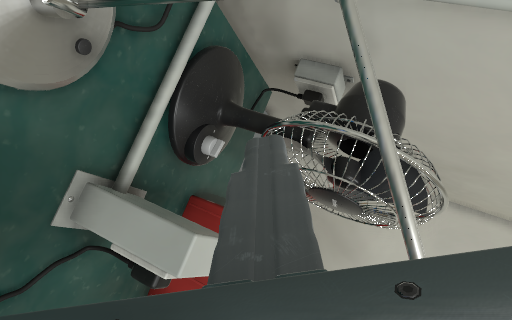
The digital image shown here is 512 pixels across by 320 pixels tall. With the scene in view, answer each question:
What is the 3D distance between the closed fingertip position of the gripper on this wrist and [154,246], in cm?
23.8

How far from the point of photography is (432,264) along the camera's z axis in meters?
0.073

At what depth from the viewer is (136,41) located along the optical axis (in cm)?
44.8

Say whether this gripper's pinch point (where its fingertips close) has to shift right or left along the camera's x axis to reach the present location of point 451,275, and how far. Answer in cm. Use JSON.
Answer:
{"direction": "right", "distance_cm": 3.1}

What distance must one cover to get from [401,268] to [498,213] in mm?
1489

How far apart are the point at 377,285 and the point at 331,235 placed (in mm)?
1496

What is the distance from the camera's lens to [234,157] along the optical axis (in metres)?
0.791

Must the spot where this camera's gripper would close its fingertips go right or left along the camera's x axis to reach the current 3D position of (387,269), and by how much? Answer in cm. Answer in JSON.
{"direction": "right", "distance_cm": 2.0}

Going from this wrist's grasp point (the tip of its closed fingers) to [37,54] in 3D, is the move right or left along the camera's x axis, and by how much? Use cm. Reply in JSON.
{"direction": "left", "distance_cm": 20.3}

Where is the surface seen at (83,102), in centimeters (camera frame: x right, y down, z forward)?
(-19.4, -6.5, 40.8)

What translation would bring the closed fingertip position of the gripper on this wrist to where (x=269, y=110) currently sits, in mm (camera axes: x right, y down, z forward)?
(38, -162, 994)

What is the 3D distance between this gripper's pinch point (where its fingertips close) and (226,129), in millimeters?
447

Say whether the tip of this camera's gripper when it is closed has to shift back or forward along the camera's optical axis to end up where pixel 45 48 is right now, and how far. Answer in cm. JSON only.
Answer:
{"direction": "forward", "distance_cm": 12.2}

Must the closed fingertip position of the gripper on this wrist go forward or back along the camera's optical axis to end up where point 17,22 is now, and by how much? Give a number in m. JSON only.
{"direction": "forward", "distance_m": 0.094}

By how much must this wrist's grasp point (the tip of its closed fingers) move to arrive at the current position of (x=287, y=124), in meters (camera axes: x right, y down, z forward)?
(0.032, -0.042, 0.241)

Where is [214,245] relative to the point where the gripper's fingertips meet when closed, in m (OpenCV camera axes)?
(-0.056, 0.103, 0.219)

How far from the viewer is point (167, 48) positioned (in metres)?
0.500

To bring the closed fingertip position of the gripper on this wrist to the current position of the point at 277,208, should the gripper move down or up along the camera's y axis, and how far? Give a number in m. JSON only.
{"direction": "down", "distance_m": 0.019}

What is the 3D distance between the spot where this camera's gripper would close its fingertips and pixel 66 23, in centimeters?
25.8

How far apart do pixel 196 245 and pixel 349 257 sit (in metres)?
1.204
